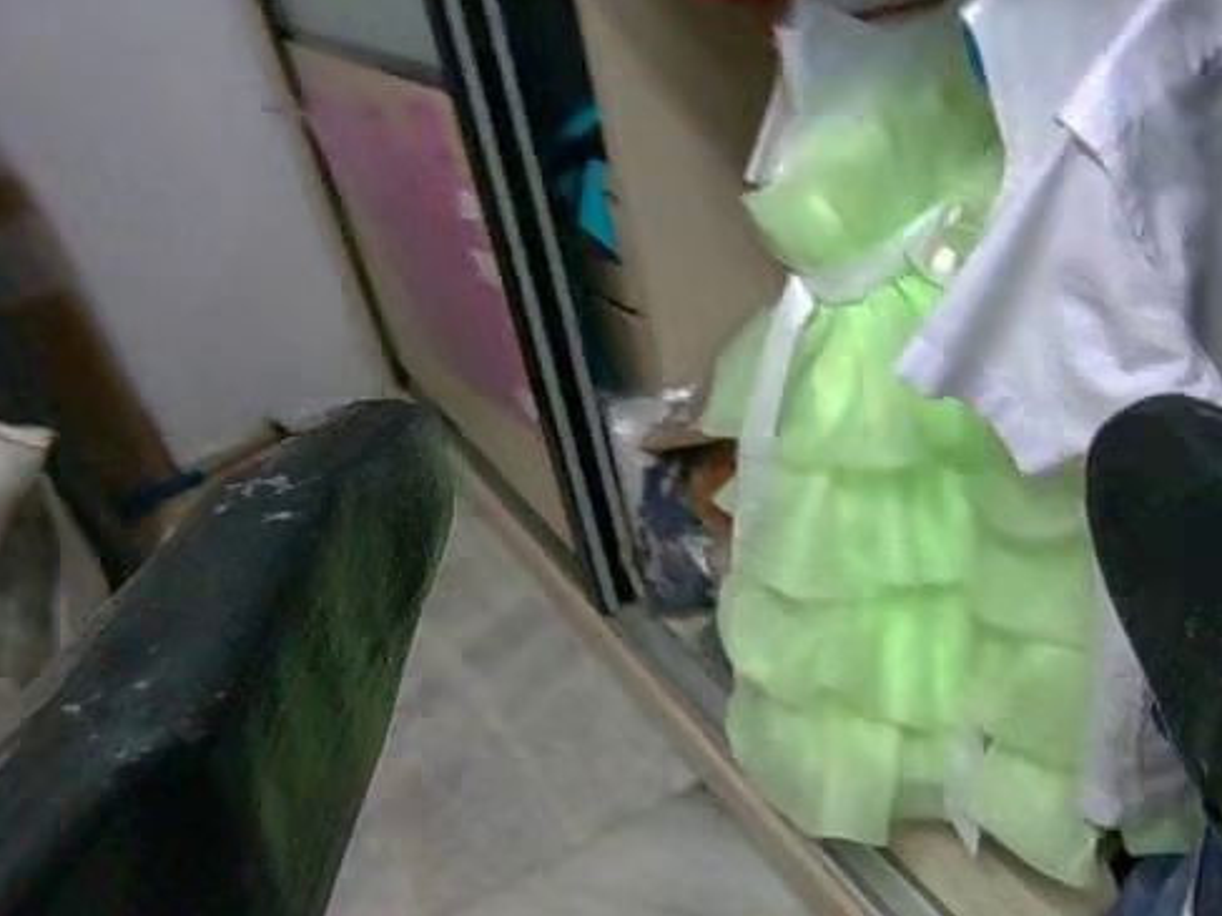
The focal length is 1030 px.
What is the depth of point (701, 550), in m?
0.969
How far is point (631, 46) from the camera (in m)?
0.840
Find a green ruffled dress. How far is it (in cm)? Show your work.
Location: (907, 598)
Endpoints: (868, 89), (922, 817)
Span in the image = √((922 - 868)² + (817 - 89)²) = 730 px
Actual span ≈ 52.5 cm
Distance = focal length · actual span / span in the image = 1030 · 52.5 / 730 = 74.1 cm
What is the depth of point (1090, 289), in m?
0.473
